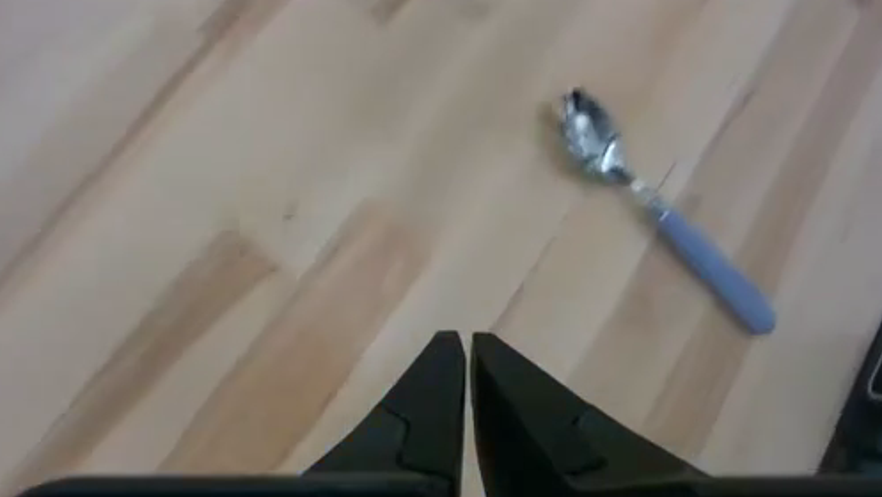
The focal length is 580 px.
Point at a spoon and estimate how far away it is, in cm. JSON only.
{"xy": [590, 128], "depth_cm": 30.3}
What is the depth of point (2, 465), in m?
0.228
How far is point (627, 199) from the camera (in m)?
0.306
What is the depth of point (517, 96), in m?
0.302
